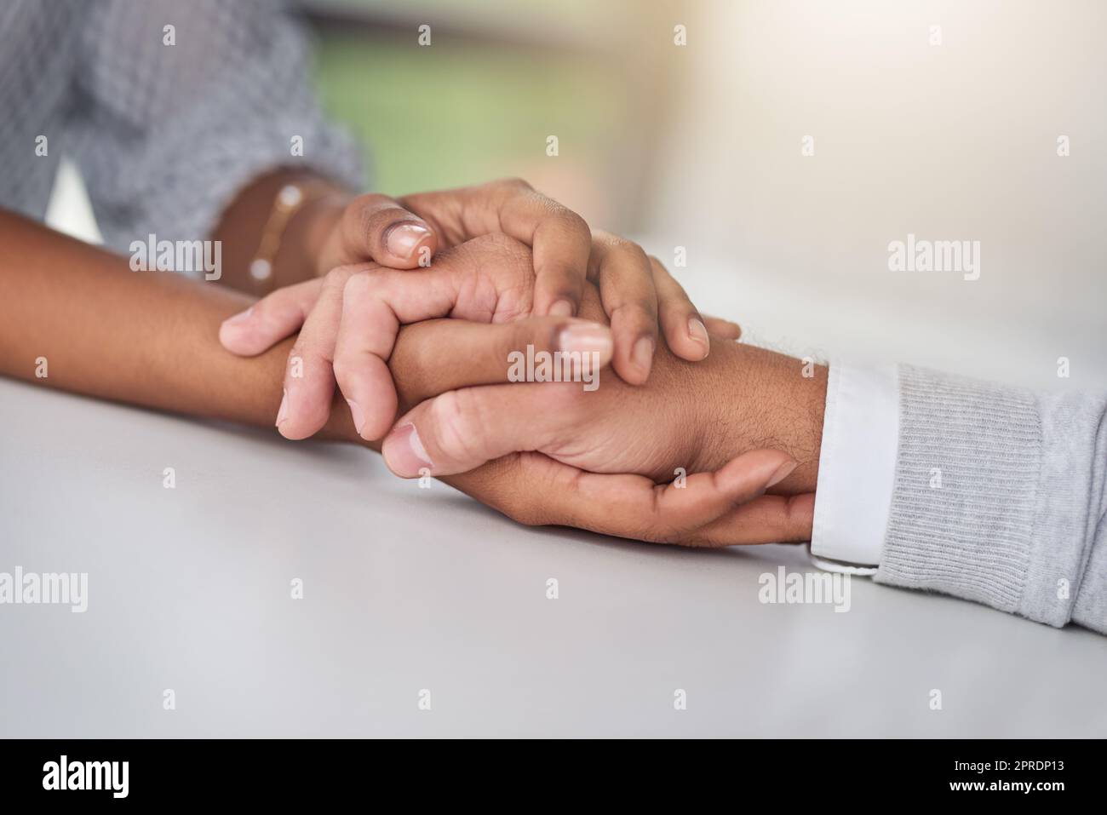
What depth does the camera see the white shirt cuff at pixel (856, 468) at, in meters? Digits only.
0.52

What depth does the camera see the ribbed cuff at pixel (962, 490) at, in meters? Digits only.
0.52

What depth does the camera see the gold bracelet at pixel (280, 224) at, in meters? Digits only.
0.73

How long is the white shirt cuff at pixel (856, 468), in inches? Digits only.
3

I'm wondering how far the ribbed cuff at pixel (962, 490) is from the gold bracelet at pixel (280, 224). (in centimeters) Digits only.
36

